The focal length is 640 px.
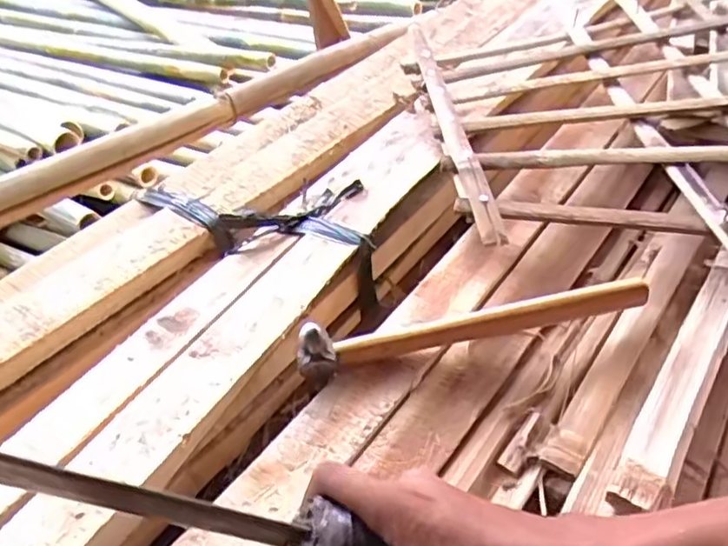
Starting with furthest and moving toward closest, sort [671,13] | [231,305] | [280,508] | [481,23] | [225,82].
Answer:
[225,82], [481,23], [671,13], [231,305], [280,508]

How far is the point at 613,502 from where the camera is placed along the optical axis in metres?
0.397

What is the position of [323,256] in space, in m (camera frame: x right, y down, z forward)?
(-0.033, -0.014, 0.525)

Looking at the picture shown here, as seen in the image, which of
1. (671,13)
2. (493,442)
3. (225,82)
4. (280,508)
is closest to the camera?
(280,508)

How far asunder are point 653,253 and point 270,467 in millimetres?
370

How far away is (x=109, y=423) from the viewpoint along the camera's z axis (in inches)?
16.35

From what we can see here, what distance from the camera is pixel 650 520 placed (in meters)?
0.301

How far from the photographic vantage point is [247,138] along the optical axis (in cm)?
68.6

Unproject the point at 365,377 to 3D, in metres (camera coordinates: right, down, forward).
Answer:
(0.001, 0.078, 0.474)

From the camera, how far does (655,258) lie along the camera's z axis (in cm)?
54.5

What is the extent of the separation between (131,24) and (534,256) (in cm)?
239.1

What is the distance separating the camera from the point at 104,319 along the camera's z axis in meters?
0.522

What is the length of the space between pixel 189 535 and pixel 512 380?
252 mm

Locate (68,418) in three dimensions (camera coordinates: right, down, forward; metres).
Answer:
(-0.199, 0.098, 0.428)

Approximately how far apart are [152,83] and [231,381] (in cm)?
171.9

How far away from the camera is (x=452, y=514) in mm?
291

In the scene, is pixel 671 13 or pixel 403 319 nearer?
pixel 403 319

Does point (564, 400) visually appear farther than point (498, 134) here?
No

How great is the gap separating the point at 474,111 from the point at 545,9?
32.9 cm

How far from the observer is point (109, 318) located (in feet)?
1.724

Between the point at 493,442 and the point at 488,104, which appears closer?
the point at 493,442

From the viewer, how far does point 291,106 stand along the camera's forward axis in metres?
0.730

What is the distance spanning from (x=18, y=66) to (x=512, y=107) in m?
1.952
